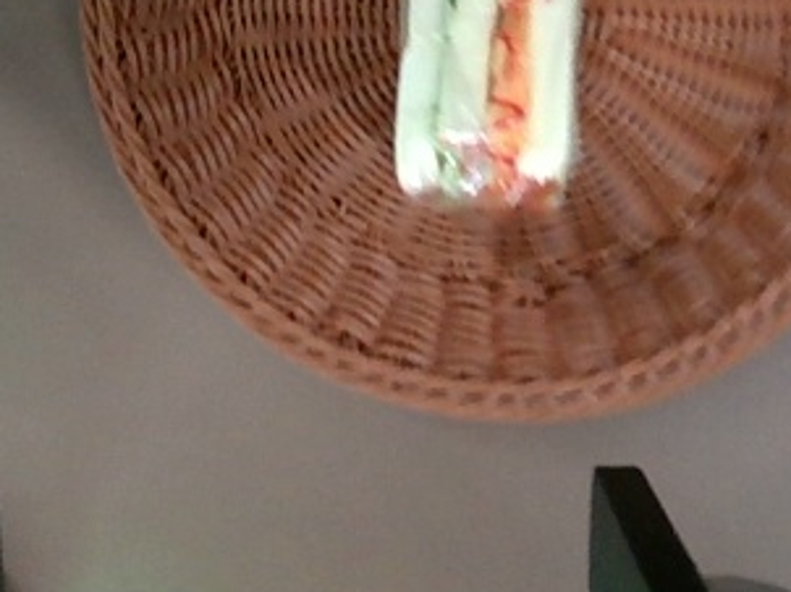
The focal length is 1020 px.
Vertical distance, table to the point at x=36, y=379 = 0.0cm
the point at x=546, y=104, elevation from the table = 11.4cm
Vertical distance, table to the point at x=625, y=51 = 2.4cm
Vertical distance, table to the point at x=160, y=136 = 4.5cm
